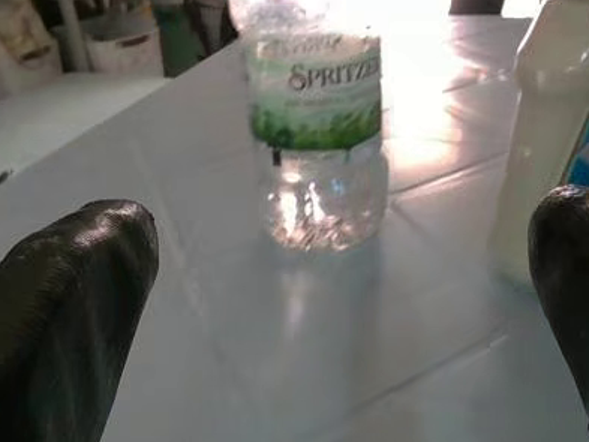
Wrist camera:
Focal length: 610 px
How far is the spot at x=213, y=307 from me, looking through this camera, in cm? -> Estimated at 26.1 centimeters.
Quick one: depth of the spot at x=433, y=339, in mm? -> Somewhere near 234 millimeters.
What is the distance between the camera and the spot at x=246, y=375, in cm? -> It's roughly 22.4 centimeters from the lens.
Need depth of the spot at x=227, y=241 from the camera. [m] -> I'd estimate 0.307 meters.
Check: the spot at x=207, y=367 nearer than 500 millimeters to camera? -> Yep
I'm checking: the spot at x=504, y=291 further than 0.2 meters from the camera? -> Yep
